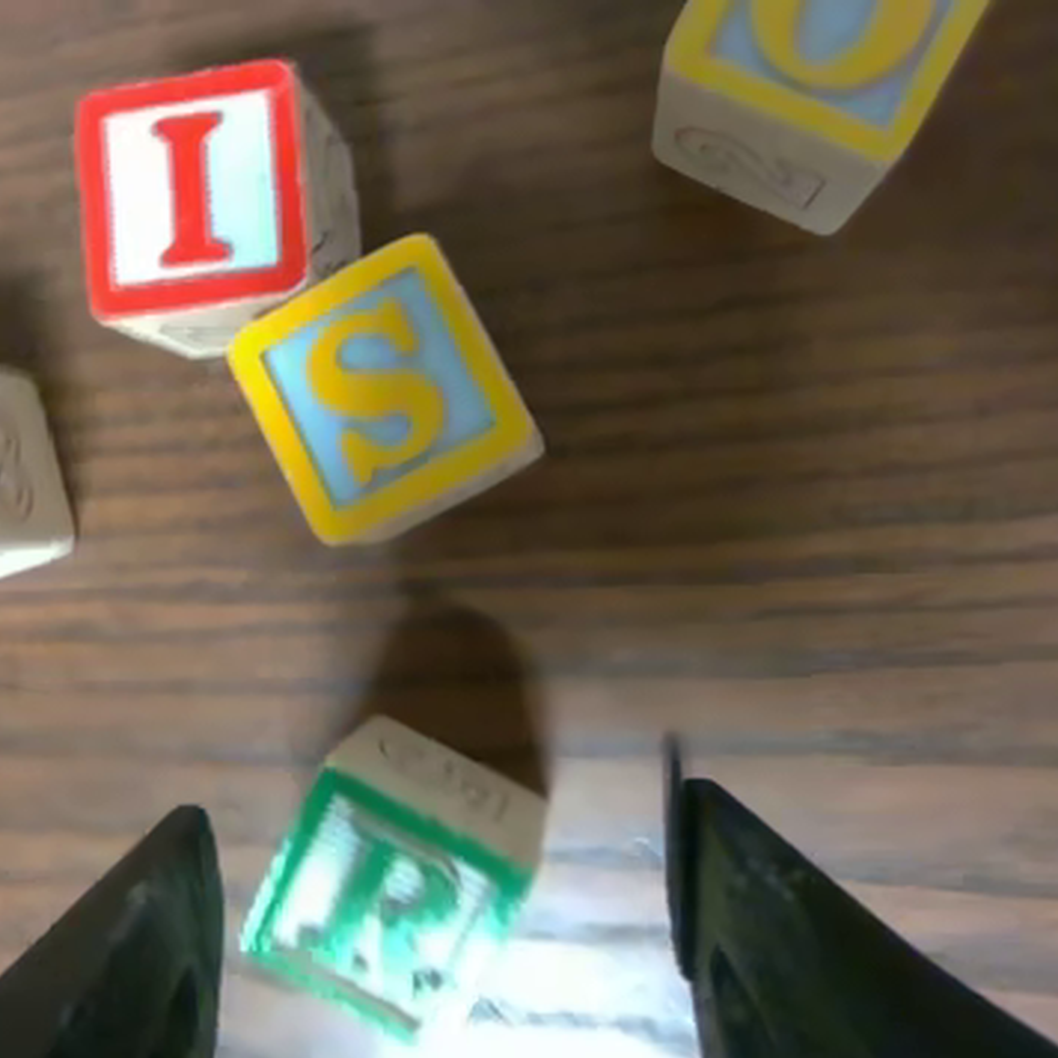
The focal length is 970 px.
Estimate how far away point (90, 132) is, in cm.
12.6
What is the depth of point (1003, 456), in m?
0.134
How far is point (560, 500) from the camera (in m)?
0.145
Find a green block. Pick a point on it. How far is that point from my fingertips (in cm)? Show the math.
Where the fingertips would meet: pixel (419, 884), depth ≈ 9.5 cm
Green block: pixel (393, 890), depth ≈ 11.9 cm
Forward = object depth - fingertip depth = 11.9 - 9.5 = 2.4 cm
Right of the fingertips ≈ -0.3 cm
Down from the fingertips ≈ 1.0 cm
Straight-line distance = √(forward² + right² + down²) = √(2.4² + (-0.3)² + 1.0²) = 2.6 cm
